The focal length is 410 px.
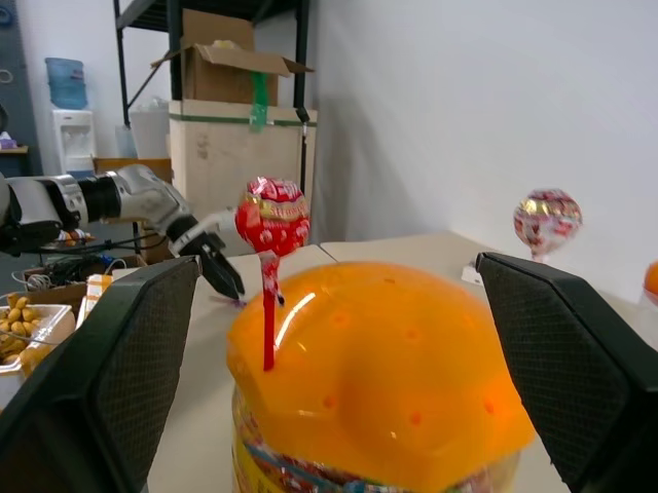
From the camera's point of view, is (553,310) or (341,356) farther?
(341,356)

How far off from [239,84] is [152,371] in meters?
1.007

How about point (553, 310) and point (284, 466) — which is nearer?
point (553, 310)

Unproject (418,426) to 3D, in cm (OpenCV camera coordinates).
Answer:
(3.3, 6.2, 13.4)

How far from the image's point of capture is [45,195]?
0.419 m

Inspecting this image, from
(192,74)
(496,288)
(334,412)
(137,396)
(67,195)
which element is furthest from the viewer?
(192,74)

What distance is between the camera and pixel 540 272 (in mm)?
78

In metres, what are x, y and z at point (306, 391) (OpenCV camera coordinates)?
(-0.005, 0.056, 0.151)

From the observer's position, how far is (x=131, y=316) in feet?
0.220

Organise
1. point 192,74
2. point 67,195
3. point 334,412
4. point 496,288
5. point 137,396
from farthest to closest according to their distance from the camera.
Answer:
point 192,74 → point 67,195 → point 334,412 → point 496,288 → point 137,396

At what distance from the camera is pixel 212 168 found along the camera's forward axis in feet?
3.261

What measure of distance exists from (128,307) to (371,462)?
0.351 ft

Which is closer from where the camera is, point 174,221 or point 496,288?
point 496,288

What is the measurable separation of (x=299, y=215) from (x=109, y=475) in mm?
107

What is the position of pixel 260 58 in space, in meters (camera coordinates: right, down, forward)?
(-0.144, -0.446, 0.954)

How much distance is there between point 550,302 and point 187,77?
1109 mm

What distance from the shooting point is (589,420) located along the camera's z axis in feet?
0.205

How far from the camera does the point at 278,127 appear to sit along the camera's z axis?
39.82 inches

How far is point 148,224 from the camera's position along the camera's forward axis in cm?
50.3

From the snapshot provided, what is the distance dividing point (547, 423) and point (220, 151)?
3.263 feet

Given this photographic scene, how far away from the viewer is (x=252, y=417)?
16.4 centimetres

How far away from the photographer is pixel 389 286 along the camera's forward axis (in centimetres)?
18.4

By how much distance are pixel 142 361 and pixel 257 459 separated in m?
0.128
